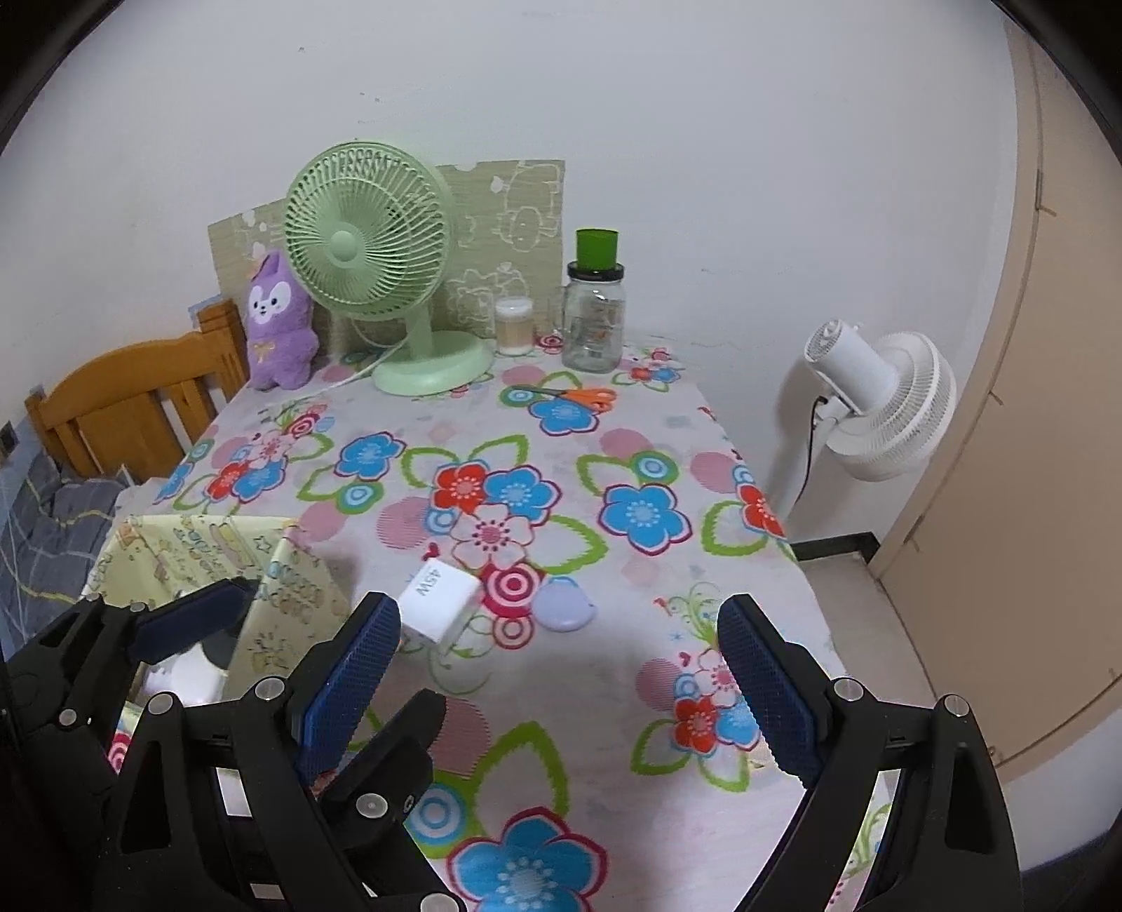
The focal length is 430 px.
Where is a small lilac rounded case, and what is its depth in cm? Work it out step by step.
Location: (563, 605)
Edge pixels: (538, 624), (583, 590)
Size in pixels = sqrt((583 - 538)^2 + (624 - 590)^2) = 56 px
True size ≈ 4.1 cm
Distance = focal length * true size / size in pixels = 430 * 4.1 / 56 = 31.5 cm
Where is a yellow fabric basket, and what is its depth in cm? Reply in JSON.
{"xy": [204, 541], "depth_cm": 23.1}
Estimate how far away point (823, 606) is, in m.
1.068
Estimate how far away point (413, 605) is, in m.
0.268
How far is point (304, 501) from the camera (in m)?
0.376
